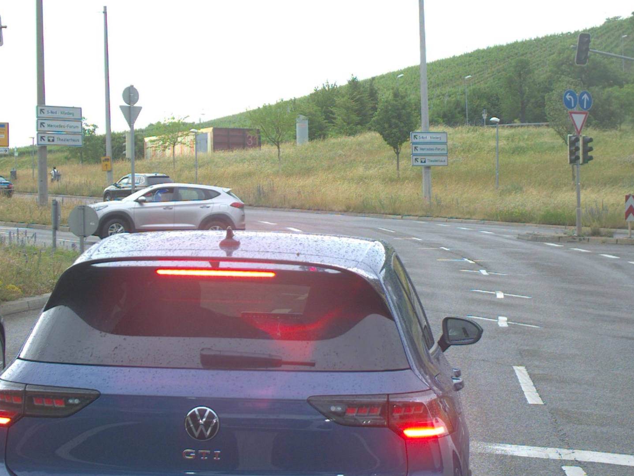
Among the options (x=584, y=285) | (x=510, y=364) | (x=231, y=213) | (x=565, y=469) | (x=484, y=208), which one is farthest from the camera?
(x=484, y=208)

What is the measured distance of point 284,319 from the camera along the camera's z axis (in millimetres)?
4860

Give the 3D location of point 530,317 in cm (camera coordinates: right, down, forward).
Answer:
(304, 112, 2145)

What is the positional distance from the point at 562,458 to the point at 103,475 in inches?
222

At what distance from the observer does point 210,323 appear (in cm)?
500

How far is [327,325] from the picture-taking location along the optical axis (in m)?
4.92

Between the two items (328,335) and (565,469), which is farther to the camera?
(565,469)

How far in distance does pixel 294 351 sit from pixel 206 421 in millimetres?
1213

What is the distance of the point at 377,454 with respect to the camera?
471cm

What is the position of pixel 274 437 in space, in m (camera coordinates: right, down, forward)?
(-0.13, 0.62, 4.71)

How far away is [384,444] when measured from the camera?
4.72 meters

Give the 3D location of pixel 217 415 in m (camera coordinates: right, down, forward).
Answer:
(-0.31, 0.55, 4.71)

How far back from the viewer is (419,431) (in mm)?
4881

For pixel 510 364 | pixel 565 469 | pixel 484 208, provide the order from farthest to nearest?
pixel 484 208
pixel 510 364
pixel 565 469

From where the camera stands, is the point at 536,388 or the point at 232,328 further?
the point at 536,388

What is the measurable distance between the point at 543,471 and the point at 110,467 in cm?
510

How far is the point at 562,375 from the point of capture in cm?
1508

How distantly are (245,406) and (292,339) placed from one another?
0.26 metres

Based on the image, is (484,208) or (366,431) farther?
(484,208)

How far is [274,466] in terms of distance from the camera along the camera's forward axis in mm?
4696

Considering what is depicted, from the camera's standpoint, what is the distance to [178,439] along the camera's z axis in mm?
4688

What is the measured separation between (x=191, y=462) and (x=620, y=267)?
2794cm

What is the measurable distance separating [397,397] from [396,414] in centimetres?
7
